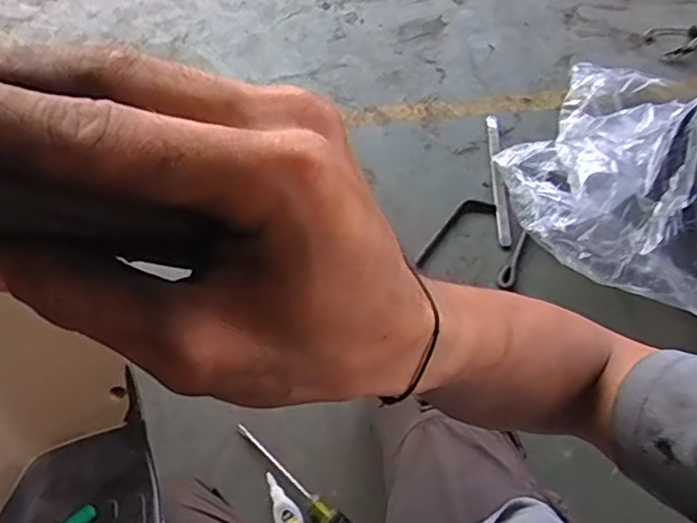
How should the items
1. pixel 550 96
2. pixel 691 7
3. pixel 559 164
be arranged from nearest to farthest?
pixel 559 164 < pixel 550 96 < pixel 691 7

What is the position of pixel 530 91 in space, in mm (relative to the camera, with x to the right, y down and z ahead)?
(370, -347, 1259)

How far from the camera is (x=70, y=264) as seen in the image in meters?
0.149

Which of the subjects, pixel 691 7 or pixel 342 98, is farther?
pixel 691 7

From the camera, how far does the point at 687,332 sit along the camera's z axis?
997mm

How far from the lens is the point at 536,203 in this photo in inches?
42.37

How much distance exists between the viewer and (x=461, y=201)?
1.122 m

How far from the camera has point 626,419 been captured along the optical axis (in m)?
0.333

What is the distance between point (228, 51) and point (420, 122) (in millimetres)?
436

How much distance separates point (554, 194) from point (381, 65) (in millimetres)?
469

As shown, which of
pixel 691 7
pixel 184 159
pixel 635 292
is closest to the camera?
pixel 184 159

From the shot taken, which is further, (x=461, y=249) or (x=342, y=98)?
(x=342, y=98)

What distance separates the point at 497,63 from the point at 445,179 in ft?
1.094

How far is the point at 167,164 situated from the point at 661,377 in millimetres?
304

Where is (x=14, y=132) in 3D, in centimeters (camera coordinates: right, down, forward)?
(-6.6, -2.5, 12.2)

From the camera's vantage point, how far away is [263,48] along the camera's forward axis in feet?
4.285

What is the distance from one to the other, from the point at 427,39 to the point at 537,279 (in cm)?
61.8

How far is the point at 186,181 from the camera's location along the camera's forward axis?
0.430 feet

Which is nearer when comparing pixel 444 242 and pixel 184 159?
pixel 184 159

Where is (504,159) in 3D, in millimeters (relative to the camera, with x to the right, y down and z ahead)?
(285, -186, 1130)

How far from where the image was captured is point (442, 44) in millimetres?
1336

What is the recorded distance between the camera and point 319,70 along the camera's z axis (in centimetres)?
127.8

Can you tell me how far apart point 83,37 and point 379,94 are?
0.631 meters
